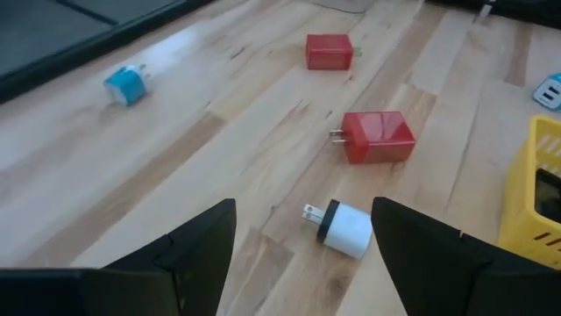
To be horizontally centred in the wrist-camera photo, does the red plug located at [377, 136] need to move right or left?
Left.

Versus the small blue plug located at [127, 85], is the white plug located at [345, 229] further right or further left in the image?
Right.

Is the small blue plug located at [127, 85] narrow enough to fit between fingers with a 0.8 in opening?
No.

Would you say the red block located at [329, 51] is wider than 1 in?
Yes.

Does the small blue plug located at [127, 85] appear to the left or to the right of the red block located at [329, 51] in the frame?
Left.

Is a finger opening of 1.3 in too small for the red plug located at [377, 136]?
Yes.

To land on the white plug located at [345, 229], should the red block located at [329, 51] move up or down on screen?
Down.

